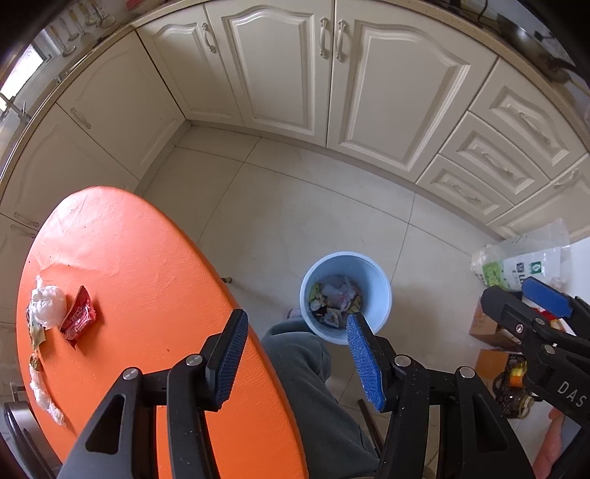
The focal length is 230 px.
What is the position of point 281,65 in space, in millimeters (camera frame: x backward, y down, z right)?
(-525, -597, -45)

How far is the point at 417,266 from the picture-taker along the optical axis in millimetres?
815

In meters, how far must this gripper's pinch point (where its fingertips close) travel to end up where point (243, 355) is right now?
0.043

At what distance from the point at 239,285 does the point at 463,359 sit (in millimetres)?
994

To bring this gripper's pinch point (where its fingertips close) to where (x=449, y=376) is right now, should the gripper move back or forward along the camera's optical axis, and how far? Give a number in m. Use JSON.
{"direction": "back", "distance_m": 0.066}

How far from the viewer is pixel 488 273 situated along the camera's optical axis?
28.16 inches

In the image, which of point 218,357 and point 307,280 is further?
point 307,280

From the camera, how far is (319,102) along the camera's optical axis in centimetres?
63.6

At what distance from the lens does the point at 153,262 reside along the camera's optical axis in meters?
0.152

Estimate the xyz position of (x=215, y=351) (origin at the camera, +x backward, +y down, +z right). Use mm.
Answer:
(-81, 37, -31)

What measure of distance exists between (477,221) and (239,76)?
115.8cm

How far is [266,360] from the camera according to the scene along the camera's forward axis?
137 millimetres

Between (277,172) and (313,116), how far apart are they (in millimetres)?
300

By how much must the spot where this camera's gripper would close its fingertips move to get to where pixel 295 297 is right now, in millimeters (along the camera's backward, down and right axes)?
(-684, 107, 0)

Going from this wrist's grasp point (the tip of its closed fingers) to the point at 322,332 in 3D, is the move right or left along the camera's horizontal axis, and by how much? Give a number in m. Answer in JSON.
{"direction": "right", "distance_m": 0.074}

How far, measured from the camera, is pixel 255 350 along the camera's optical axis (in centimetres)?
13.5

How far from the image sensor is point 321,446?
256mm

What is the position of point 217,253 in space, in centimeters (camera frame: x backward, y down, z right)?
(-86.6, -1.5, -30.6)

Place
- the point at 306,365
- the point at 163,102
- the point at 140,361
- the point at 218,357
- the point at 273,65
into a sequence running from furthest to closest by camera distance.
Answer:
the point at 163,102, the point at 273,65, the point at 306,365, the point at 140,361, the point at 218,357

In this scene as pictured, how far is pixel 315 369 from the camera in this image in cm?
35.7

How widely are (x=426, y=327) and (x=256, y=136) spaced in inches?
44.47

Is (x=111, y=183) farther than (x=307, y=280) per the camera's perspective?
Yes

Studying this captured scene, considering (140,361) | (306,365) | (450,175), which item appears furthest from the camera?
(450,175)

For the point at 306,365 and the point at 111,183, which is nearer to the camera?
the point at 306,365

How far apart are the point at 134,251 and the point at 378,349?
18.6 centimetres

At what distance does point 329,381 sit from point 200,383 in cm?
79.8

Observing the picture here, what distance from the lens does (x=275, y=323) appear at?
797 mm
